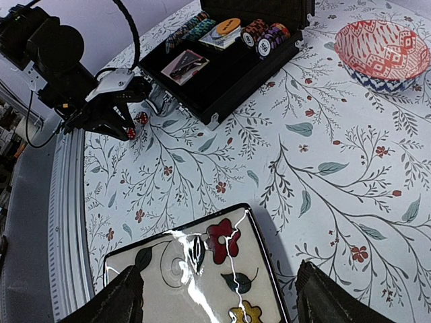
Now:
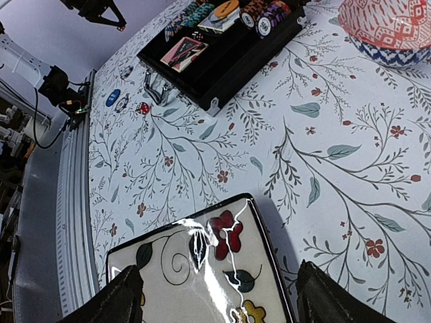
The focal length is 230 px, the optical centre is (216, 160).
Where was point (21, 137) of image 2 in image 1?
[10, 136]
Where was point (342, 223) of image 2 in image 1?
[330, 232]
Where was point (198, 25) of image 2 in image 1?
[199, 40]
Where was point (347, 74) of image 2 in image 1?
[338, 97]
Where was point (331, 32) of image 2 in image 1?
[326, 56]
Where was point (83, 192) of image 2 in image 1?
[78, 196]
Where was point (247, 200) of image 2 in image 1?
[245, 210]
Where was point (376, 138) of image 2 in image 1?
[362, 157]
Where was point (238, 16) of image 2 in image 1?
[238, 35]
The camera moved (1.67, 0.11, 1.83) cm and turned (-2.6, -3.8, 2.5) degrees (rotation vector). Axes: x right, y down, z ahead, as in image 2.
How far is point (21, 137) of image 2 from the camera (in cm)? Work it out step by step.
In image 1: (10, 136)
Lens distortion: too large to triangulate
Depth by eye ≈ 103.3 cm
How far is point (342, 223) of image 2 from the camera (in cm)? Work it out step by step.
In image 1: (330, 232)
Lens distortion: too large to triangulate
Depth by eye ≈ 16.3 cm
